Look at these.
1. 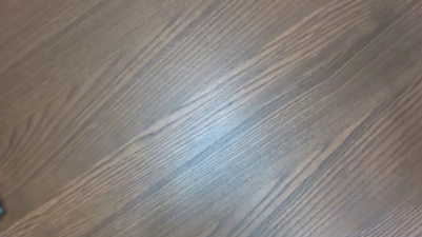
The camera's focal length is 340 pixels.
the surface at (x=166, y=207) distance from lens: 0.465 meters
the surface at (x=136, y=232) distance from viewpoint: 0.457 meters
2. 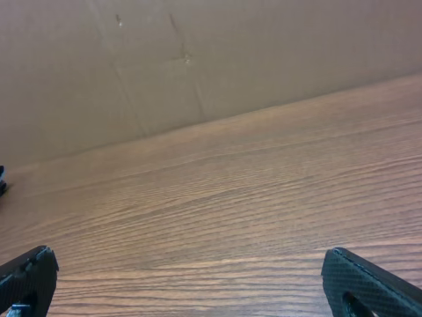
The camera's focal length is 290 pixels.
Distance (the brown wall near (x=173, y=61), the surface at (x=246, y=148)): 0.238 meters
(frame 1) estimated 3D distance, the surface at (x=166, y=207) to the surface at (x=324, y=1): 0.381 meters
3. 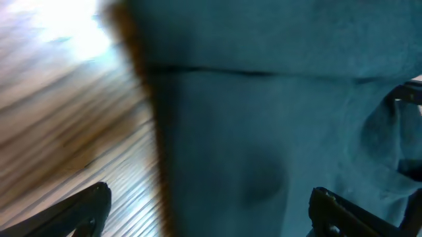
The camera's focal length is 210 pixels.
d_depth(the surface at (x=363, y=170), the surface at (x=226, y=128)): 0.096 meters
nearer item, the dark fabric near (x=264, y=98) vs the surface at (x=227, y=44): the surface at (x=227, y=44)
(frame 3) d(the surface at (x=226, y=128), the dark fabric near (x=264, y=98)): 0.038 meters
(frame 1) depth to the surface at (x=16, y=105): 0.495 meters
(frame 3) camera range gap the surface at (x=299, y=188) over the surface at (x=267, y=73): 0.033 meters
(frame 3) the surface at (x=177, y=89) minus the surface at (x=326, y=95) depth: -0.069 meters
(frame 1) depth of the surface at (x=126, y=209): 0.463 meters
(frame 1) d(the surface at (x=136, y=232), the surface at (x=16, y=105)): 0.264 meters
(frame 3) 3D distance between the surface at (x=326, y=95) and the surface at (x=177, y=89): 0.143 meters
